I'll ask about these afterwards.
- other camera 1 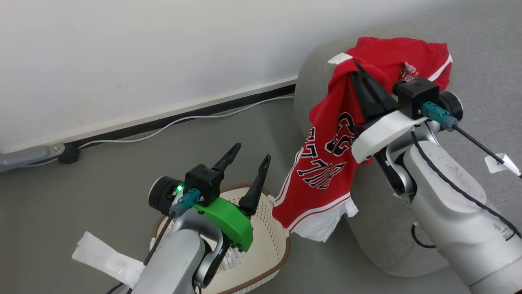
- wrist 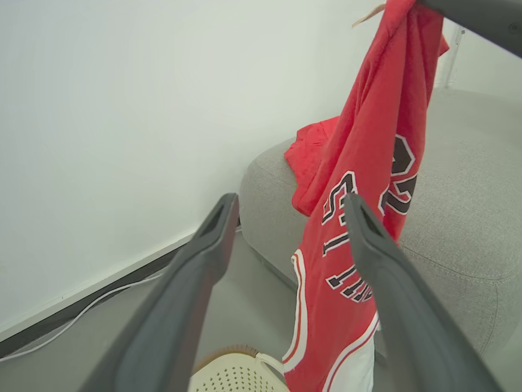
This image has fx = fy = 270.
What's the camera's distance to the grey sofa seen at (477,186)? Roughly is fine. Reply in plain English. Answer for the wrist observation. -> The camera sees the grey sofa seen at (477,186) at a depth of 0.40m.
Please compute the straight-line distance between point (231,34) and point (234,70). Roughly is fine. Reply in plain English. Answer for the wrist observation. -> Point (231,34) and point (234,70) sit about 0.07m from each other.
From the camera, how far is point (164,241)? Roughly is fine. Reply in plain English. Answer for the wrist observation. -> The distance from the camera to point (164,241) is 0.67m.
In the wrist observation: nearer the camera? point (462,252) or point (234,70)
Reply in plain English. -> Of point (462,252) and point (234,70), nearest the camera position is point (462,252).
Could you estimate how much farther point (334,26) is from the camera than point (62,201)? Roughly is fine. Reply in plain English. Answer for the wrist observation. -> Point (334,26) is more remote from the camera than point (62,201) by 0.24m.
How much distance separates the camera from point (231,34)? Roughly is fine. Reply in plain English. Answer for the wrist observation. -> From the lens, point (231,34) is about 0.55m away.
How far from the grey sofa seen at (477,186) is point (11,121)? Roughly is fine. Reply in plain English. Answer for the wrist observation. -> The estimated distance from the grey sofa seen at (477,186) to point (11,121) is 0.73m.
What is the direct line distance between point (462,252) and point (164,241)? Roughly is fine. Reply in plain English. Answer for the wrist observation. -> In the real scene, point (462,252) and point (164,241) are separated by 0.61m, point to point.
